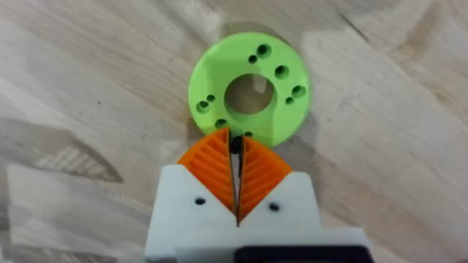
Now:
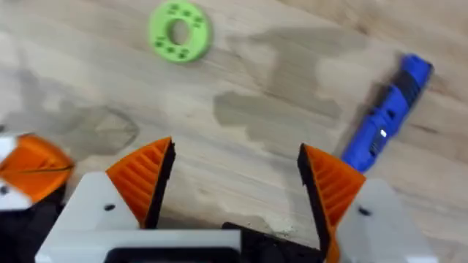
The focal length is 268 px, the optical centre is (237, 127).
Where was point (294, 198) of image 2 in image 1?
out of view
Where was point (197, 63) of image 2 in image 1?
hidden
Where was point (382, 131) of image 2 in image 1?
out of view
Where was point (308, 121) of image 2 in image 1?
out of view
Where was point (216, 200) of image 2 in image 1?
out of view
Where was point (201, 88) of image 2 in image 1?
hidden
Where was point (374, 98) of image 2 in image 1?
out of view
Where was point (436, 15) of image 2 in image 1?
out of view
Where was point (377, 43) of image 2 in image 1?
out of view
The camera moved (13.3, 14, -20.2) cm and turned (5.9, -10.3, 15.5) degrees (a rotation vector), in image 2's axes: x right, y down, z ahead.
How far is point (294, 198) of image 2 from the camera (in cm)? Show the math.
Match in image 1: out of view, so can't triangulate
Depth by eye: about 48.3 cm
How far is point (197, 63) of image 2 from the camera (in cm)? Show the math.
Match in image 1: hidden, so can't triangulate
Depth by eye: about 42.5 cm
